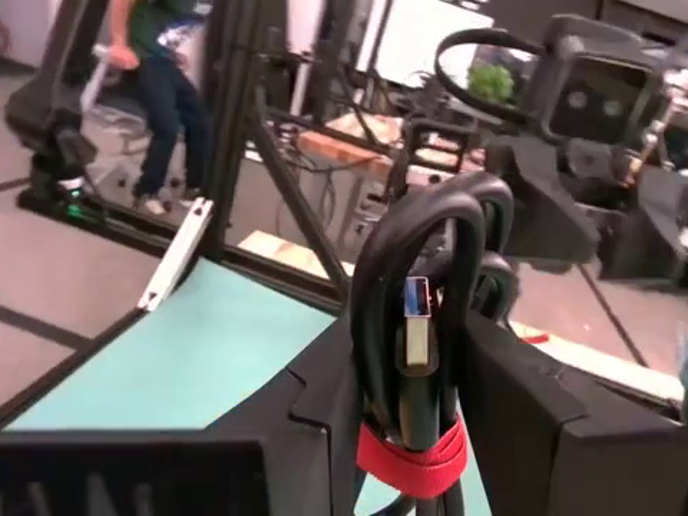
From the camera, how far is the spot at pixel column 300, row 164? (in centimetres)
166.3 cm

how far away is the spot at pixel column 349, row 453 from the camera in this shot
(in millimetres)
78 mm

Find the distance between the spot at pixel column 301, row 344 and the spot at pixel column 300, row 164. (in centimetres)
119.4 cm

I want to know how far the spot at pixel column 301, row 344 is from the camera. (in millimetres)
555 mm

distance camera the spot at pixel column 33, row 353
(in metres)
1.565 m

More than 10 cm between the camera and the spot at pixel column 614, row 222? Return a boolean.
true

